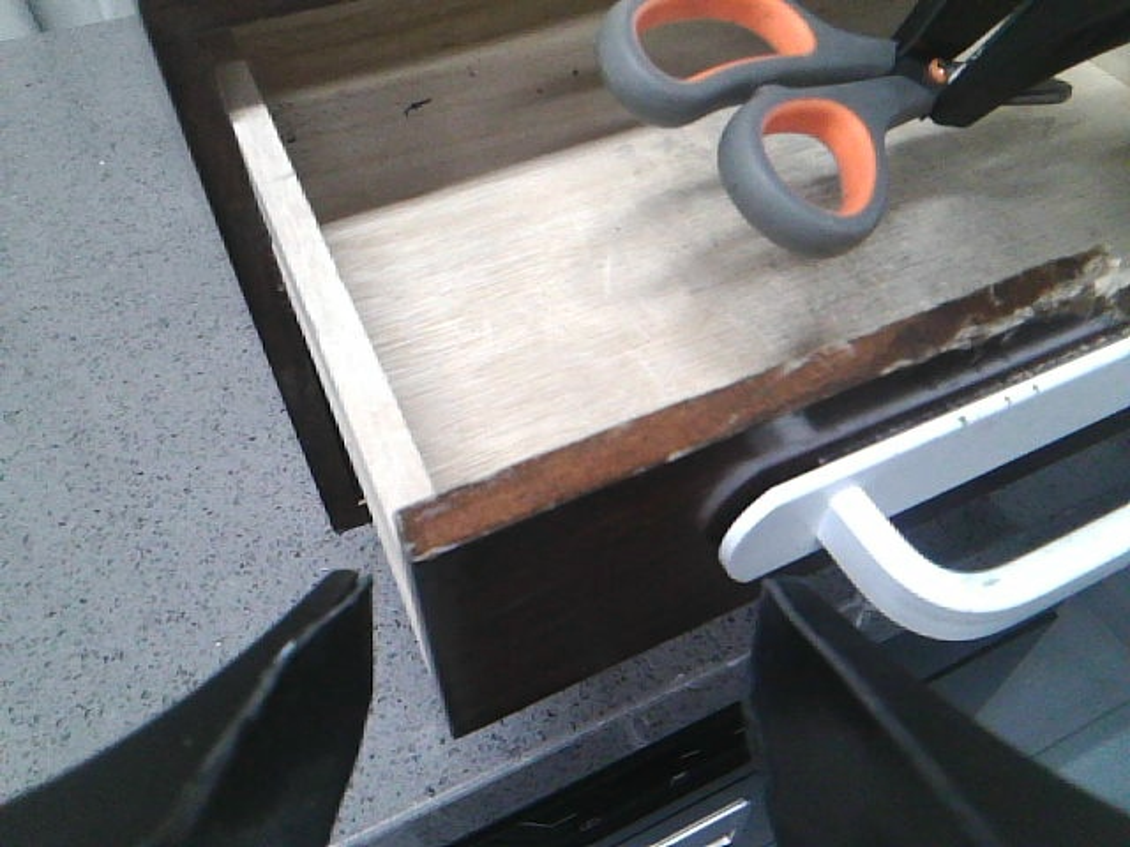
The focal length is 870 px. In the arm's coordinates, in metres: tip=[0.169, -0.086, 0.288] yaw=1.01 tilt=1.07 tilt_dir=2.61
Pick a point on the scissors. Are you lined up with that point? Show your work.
Scissors: at (834, 87)
Going straight down, the gripper lands at: (573, 812)
Gap right in the image ≈ 0.070 m
Gap up in the image ≈ 0.158 m
Image right, in the arm's axes = (cos(yaw), sin(yaw)) = (cos(1.01), sin(1.01)) = (0.532, 0.847)
Image up, in the arm's axes = (-sin(yaw), cos(yaw)) = (-0.847, 0.532)
Move = gap right · image right + gap up · image up = 0.070 · (0.532, 0.847) + 0.158 · (-0.847, 0.532) = (-0.097, 0.143) m
Goal = tip + move = (0.169, -0.086) + (-0.097, 0.143) = (0.072, 0.057) m
Distance to move = √((-0.097)² + 0.143²) = 0.173 m
Lined up (within 0.02 m)? 0.173 ≥ 0.02, so no
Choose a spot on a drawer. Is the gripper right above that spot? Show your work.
Drawer: at (555, 336)
Going straight down, the gripper lands at: (573, 812)
Gap right in the image ≈ -0.005 m
Gap up in the image ≈ 0.128 m
Image right, in the arm's axes = (cos(yaw), sin(yaw)) = (cos(1.01), sin(1.01)) = (0.532, 0.847)
Image up, in the arm's axes = (-sin(yaw), cos(yaw)) = (-0.847, 0.532)
Move = gap right · image right + gap up · image up = -0.005 · (0.532, 0.847) + 0.128 · (-0.847, 0.532) = (-0.111, 0.064) m
Goal = tip + move = (0.169, -0.086) + (-0.111, 0.064) = (0.058, -0.022) m
Distance to move = √((-0.111)² + 0.064²) = 0.128 m
Lined up (within 0.02 m)? 0.128 ≥ 0.02, so no
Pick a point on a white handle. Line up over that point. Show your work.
White handle: at (936, 600)
Going straight down, the gripper lands at: (573, 812)
Gap right in the image ≈ 0.062 m
Gap up in the image ≈ 0.019 m
Image right, in the arm's axes = (cos(yaw), sin(yaw)) = (cos(1.01), sin(1.01)) = (0.532, 0.847)
Image up, in the arm's axes = (-sin(yaw), cos(yaw)) = (-0.847, 0.532)
Move = gap right · image right + gap up · image up = 0.062 · (0.532, 0.847) + 0.019 · (-0.847, 0.532) = (0.017, 0.063) m
Goal = tip + move = (0.169, -0.086) + (0.017, 0.063) = (0.186, -0.023) m
Distance to move = √(0.017² + 0.063²) = 0.065 m
Lined up already (within 0.02 m)? 0.065 ≥ 0.02, so no
